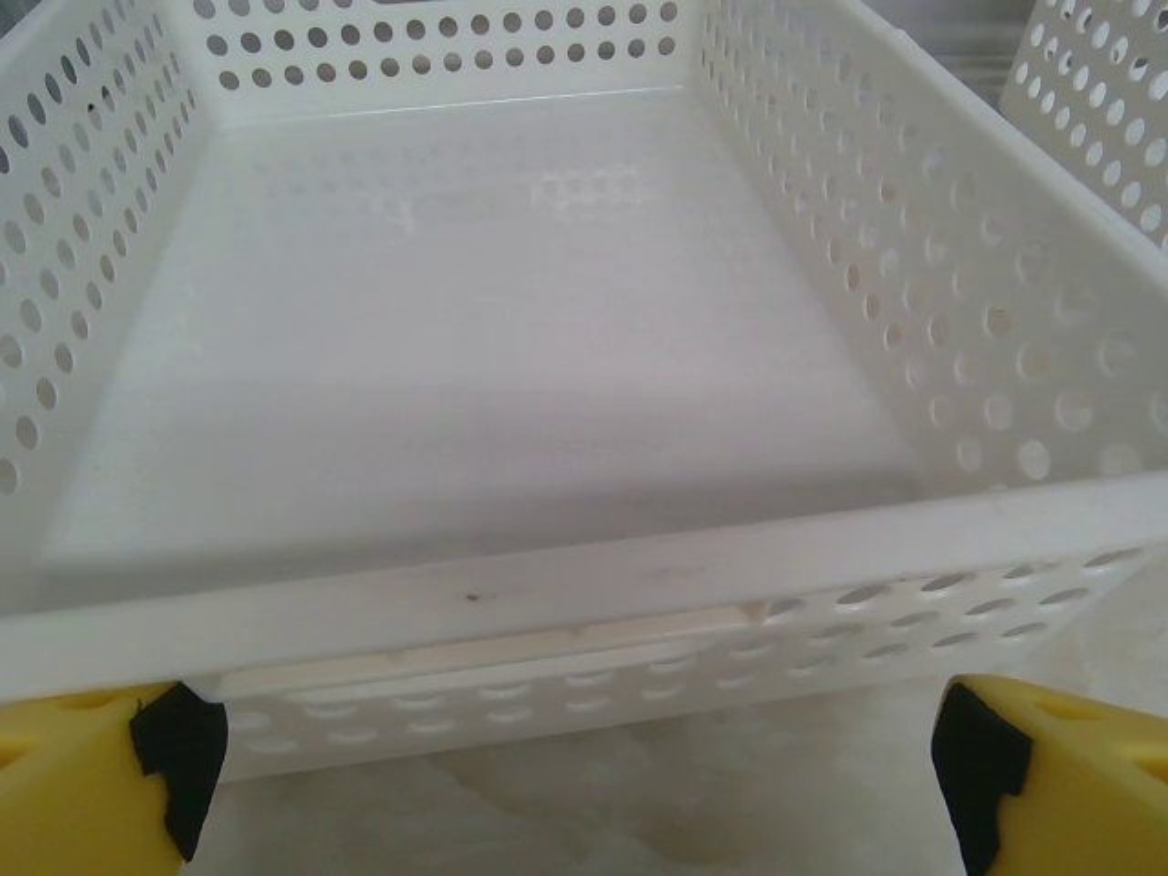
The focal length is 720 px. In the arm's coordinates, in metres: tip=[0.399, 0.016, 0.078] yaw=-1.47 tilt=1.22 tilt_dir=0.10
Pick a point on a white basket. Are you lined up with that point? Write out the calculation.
White basket: pixel (727, 347)
Going straight down, the gripper lands at: (574, 843)
Gap right in the picture: about 0.048 m
Gap up in the picture: about 0.141 m
Picture right, in the arm's axes = (cos(yaw), sin(yaw)) = (cos(-1.47), sin(-1.47)) = (0.101, -0.995)
Picture up, in the arm's axes = (-sin(yaw), cos(yaw)) = (0.995, 0.101)
Move = gap right * picture right + gap up * picture up = 0.048 * (0.101, -0.995) + 0.141 * (0.995, 0.101) = (0.145, -0.034) m
Target = tip + move = (0.399, 0.016) + (0.145, -0.034) = (0.544, -0.018) m
Distance to move = sqrt(0.145^2 + (-0.034)^2) = 0.149 m
Lined up (within 0.02 m)? 0.149 >= 0.02, so no
